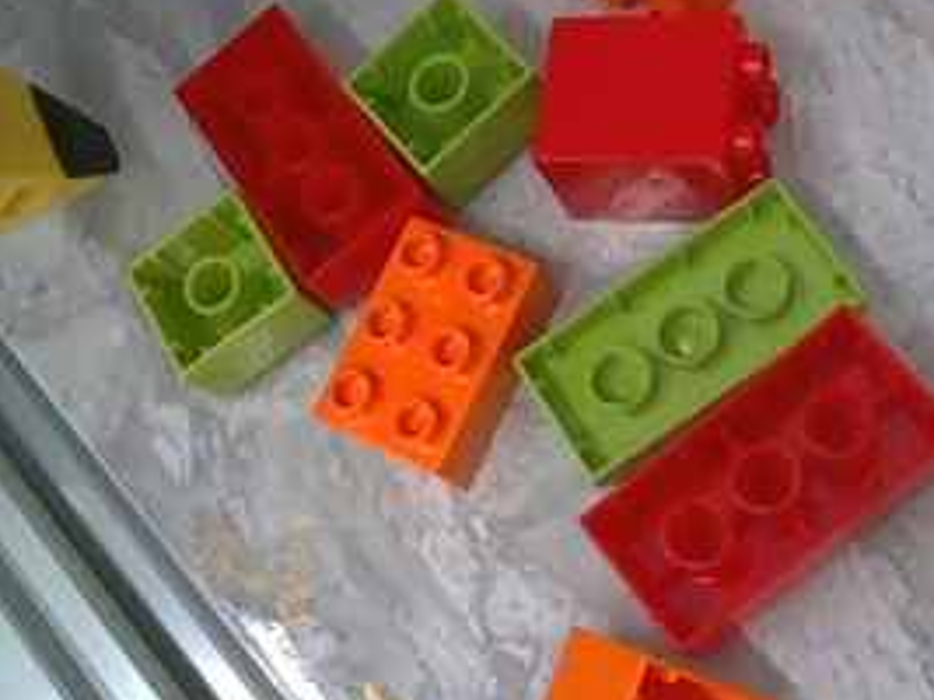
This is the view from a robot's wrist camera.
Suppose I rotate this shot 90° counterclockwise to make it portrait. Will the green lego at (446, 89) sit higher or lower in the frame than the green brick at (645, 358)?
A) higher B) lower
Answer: B
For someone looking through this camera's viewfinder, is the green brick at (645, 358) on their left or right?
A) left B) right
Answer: B
